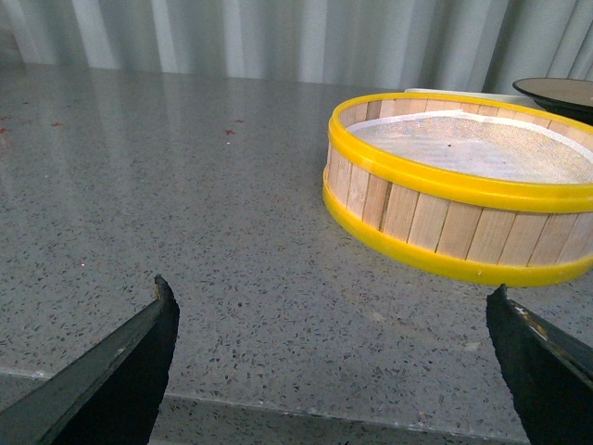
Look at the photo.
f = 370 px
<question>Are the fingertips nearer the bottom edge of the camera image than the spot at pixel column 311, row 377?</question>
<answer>No</answer>
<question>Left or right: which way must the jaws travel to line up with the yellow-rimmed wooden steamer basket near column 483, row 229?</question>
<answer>Right</answer>
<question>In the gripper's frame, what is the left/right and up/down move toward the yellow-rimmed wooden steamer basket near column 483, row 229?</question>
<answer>Right by 3.8 in / down by 1.4 in</answer>
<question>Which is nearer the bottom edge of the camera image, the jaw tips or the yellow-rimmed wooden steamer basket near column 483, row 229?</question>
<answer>The jaw tips</answer>
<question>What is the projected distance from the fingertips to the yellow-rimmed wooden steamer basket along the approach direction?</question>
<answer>4.1 in</answer>
